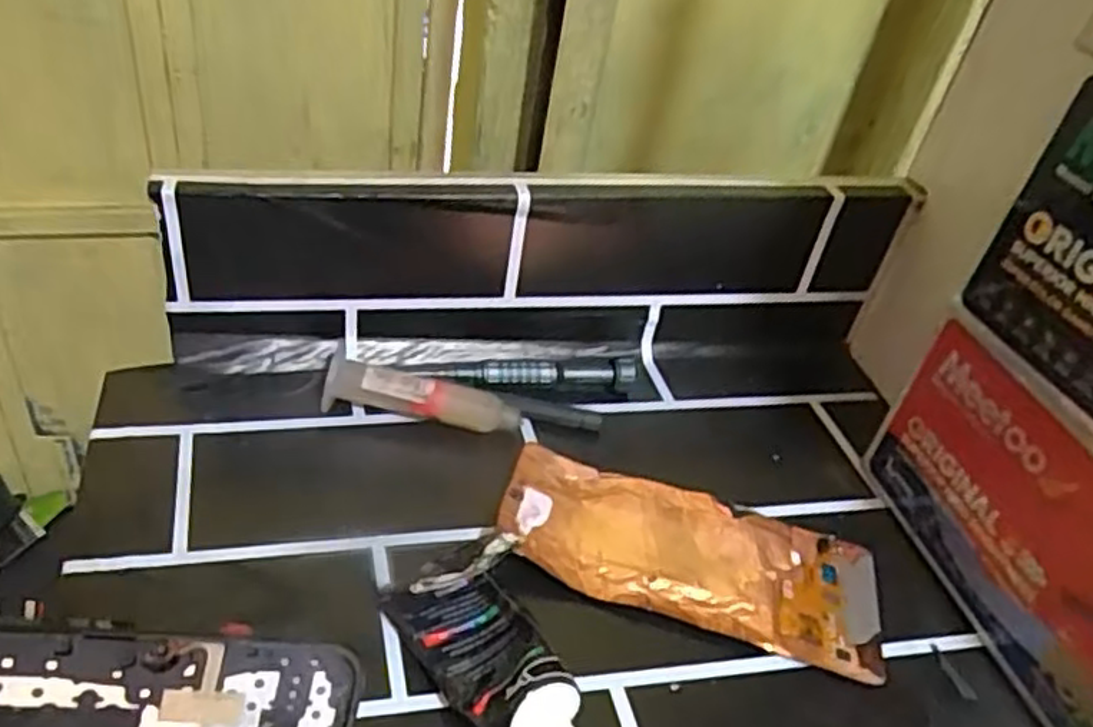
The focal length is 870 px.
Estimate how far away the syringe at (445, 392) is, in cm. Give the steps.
Endpoints: (325, 381), (602, 418)
Actual span ≈ 12.6 cm
Span in pixels = √((602 − 325)² + (418 − 381)²) = 279 px
Distance from the camera = focal length × actual span ÷ span in pixels = 870 × 12.6 ÷ 279 = 39.3 cm
